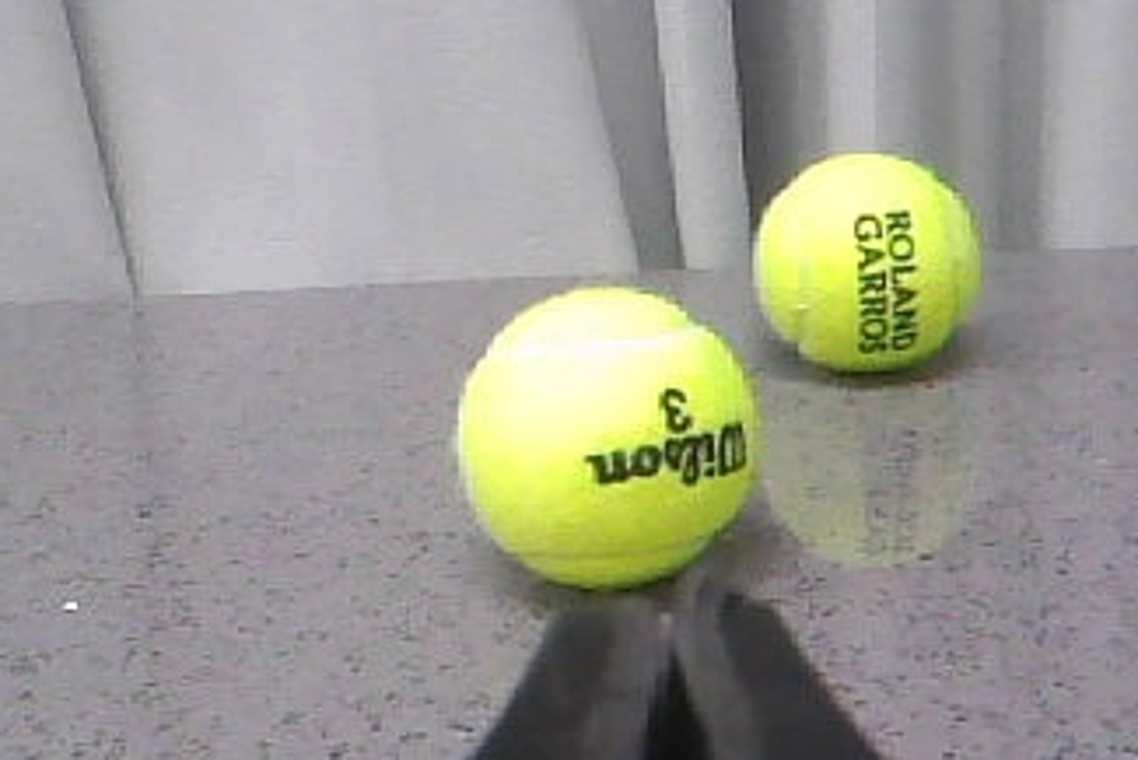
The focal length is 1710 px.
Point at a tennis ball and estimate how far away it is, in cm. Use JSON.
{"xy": [607, 422], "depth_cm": 36.6}
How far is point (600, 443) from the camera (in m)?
0.37
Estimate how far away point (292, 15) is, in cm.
64.8
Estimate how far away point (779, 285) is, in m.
0.53
